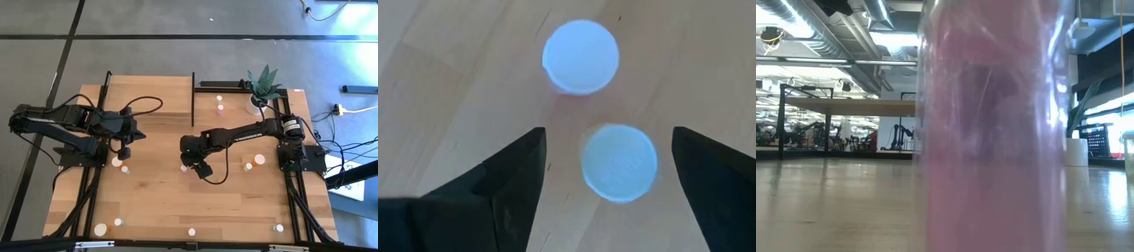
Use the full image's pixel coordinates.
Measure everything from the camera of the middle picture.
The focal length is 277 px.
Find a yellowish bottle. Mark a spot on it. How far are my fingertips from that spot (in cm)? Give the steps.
Where the fingertips would meet: at (607, 143), depth ≈ 10.9 cm
Yellowish bottle: at (619, 161), depth ≈ 9.3 cm
Forward = object depth − fingertip depth = 9.3 − 10.9 = -1.6 cm
Right of the fingertips ≈ 0.3 cm
Down from the fingertips ≈ 0.4 cm
Straight-line distance = √(forward² + right² + down²) = √((-1.6)² + 0.3² + 0.4²) = 1.7 cm
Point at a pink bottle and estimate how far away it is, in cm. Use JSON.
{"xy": [581, 57], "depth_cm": 9.4}
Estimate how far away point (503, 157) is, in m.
0.078
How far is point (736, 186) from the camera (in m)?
0.070
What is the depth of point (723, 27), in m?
0.164
